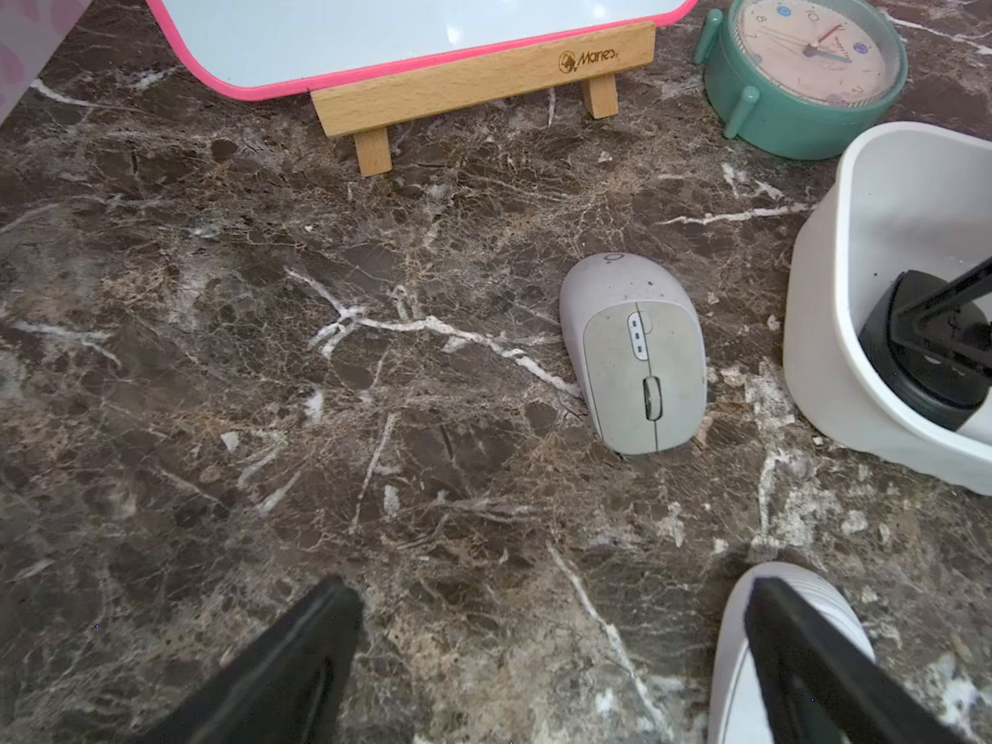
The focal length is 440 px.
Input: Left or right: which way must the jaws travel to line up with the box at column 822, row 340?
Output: Right
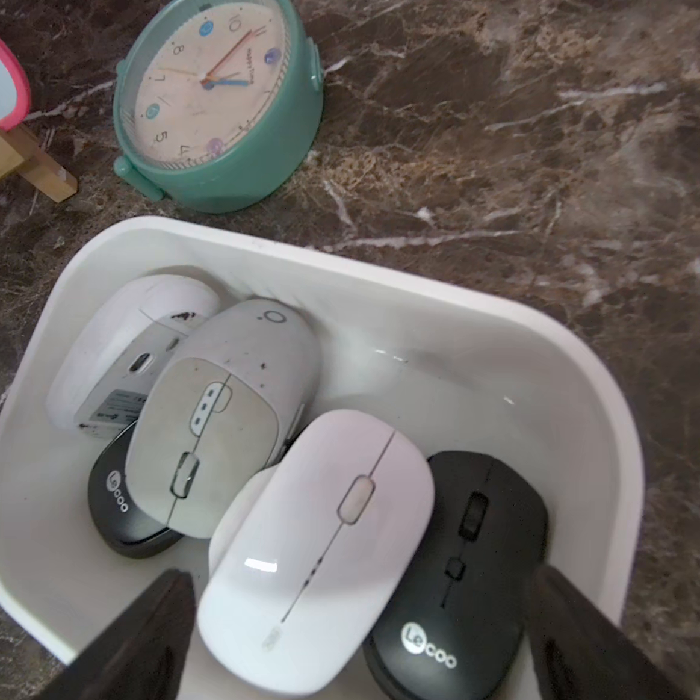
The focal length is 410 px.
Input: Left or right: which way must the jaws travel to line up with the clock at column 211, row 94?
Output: Left
